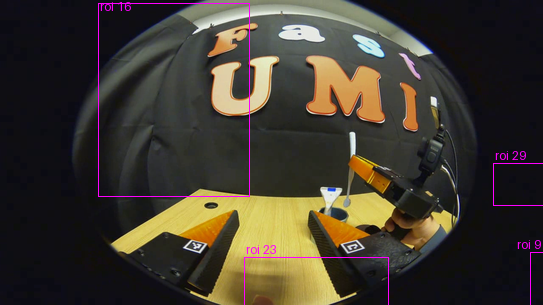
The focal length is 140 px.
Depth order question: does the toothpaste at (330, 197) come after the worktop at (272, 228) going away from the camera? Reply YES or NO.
NO
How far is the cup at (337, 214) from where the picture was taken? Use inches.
12.7 inches
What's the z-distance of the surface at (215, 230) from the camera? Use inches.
3.6 inches
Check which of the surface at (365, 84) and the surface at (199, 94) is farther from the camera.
the surface at (199, 94)
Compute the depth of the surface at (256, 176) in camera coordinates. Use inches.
23.7 inches
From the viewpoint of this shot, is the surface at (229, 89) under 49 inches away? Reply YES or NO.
YES
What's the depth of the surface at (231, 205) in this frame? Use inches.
20.2 inches
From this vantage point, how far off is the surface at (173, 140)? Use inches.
20.5 inches
